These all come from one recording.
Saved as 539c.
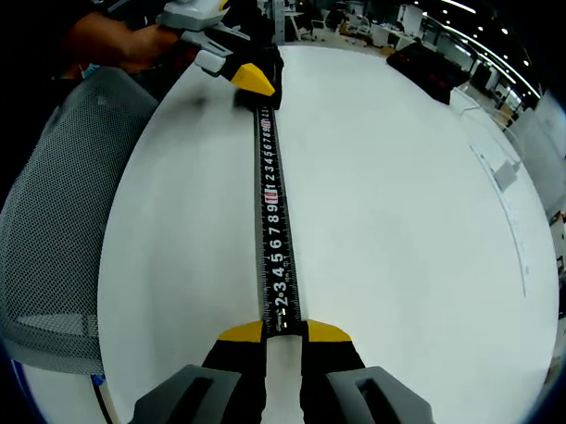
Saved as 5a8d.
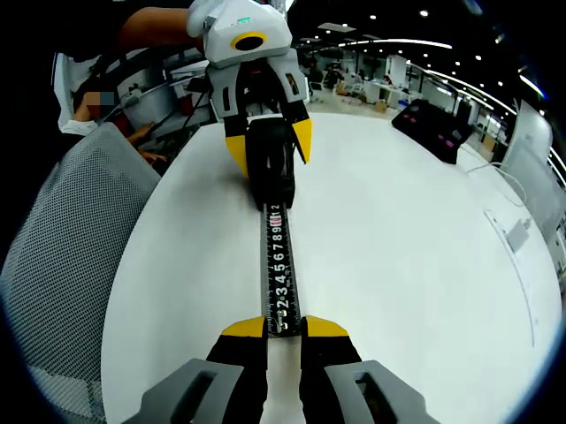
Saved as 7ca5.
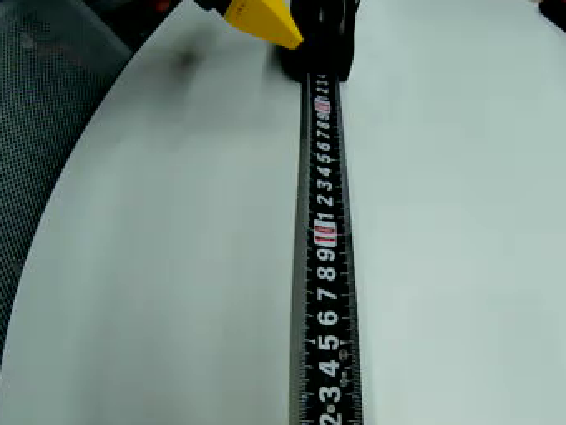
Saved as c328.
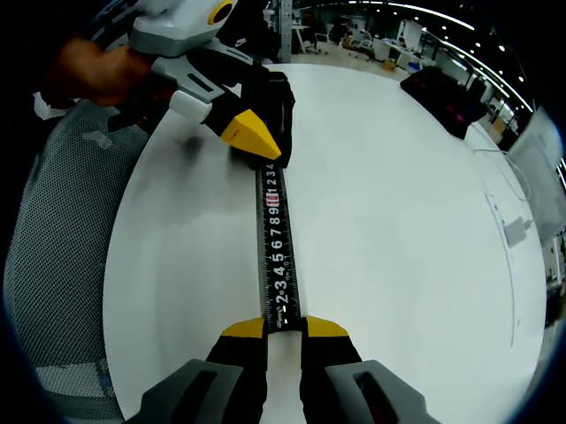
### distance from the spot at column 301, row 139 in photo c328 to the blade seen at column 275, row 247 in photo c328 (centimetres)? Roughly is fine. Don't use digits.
Fourteen centimetres.

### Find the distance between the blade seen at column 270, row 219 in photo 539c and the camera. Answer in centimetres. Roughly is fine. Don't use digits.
Fourteen centimetres.

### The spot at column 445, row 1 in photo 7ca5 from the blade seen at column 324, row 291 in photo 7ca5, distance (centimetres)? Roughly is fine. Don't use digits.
Forty centimetres.

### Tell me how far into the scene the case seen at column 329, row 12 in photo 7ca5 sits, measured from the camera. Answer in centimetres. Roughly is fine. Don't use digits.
Twenty-two centimetres.

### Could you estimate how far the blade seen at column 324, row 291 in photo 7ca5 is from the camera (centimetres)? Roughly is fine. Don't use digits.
Thirteen centimetres.

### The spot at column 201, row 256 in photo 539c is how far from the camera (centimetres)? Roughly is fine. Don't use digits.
Fourteen centimetres.

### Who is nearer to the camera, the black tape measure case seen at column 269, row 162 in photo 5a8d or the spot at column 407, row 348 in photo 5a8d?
The spot at column 407, row 348 in photo 5a8d.

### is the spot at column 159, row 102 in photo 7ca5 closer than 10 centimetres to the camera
No.

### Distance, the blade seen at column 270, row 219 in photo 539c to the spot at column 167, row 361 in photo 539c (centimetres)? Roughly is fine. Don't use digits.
Fifteen centimetres.

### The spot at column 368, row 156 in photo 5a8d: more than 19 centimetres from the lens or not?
Yes.

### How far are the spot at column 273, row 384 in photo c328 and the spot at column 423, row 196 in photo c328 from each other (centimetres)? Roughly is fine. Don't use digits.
Twenty-four centimetres.

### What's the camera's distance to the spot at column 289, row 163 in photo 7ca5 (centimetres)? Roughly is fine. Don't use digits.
Twenty centimetres.

